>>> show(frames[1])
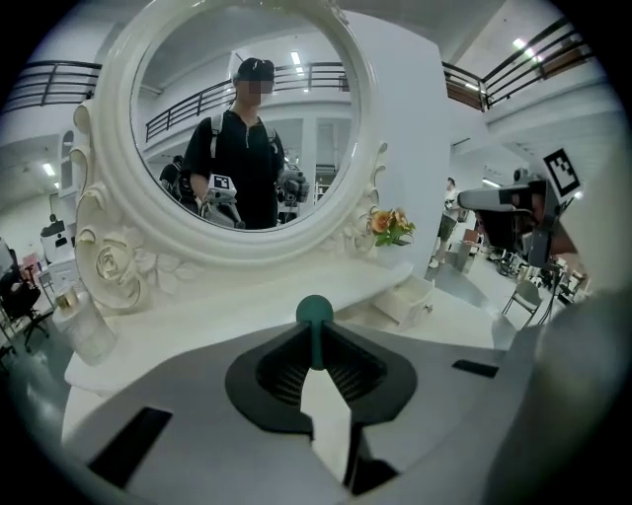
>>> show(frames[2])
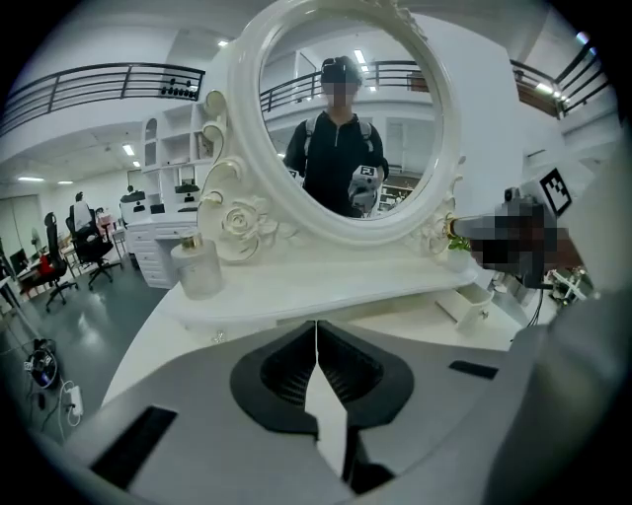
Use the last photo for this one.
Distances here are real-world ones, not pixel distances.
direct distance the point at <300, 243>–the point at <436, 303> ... 38.8 centimeters
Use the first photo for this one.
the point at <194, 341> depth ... 14.0 centimeters
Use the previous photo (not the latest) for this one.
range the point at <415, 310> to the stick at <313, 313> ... 27.7 centimeters
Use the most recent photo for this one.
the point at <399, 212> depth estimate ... 33.1 centimeters
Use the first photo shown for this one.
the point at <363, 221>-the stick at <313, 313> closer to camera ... The stick at <313, 313>
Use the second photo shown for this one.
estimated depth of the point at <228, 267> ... 27.6 centimeters
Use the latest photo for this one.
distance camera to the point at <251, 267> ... 28.9 centimeters
